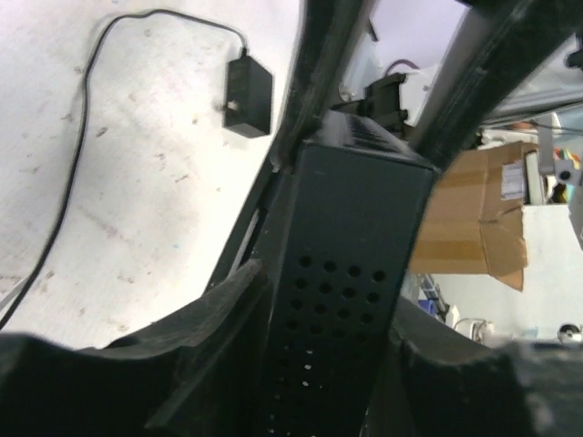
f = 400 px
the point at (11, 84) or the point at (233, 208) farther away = The point at (233, 208).
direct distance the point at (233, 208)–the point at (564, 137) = 73.1 cm.
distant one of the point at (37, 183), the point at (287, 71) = The point at (287, 71).
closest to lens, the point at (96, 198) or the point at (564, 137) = The point at (96, 198).
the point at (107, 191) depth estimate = 31.1 cm.
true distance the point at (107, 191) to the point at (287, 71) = 30.6 cm.
